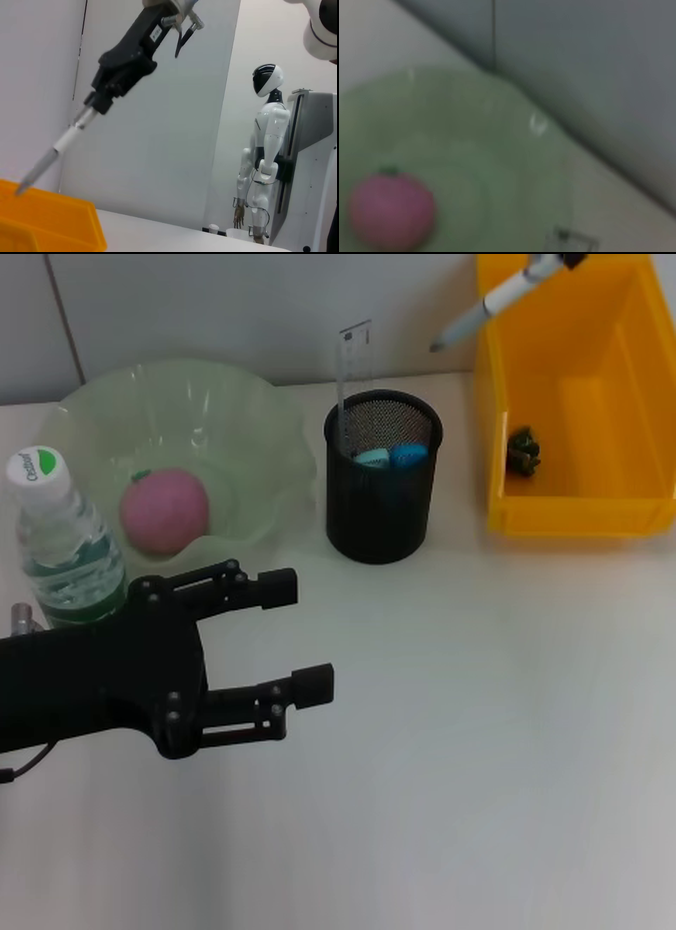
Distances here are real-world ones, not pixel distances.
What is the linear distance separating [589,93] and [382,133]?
0.17 meters

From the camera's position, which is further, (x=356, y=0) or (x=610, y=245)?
(x=356, y=0)

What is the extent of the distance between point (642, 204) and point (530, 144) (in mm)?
105

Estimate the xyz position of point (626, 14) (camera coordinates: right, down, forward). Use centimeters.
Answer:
(8.1, -7.5, 45.8)

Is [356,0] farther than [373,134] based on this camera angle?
Yes

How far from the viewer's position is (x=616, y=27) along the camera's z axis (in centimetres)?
47.2

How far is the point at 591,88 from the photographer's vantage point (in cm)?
53.1

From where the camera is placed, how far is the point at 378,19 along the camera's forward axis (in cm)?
65.8

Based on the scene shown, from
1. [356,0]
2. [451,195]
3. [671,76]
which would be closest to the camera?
[671,76]

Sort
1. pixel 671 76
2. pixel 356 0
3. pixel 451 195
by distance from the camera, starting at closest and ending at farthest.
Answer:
pixel 671 76 → pixel 451 195 → pixel 356 0

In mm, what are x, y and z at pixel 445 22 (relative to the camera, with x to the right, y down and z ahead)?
(-61, -102, 647)

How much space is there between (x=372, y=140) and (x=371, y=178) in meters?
0.07

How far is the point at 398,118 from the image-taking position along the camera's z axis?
1.802ft

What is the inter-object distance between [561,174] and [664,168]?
83 millimetres

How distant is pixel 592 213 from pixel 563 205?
1.96 inches

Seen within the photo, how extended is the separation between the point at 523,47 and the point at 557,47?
0.146 ft

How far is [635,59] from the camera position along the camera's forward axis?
1.563 feet

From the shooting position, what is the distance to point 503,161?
1.790 ft

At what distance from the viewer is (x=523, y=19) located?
548 millimetres

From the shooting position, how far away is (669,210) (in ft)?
1.79

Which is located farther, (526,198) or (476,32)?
(476,32)

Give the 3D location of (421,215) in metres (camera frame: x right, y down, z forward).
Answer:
(-0.063, 0.066, 0.476)

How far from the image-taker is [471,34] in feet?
2.05
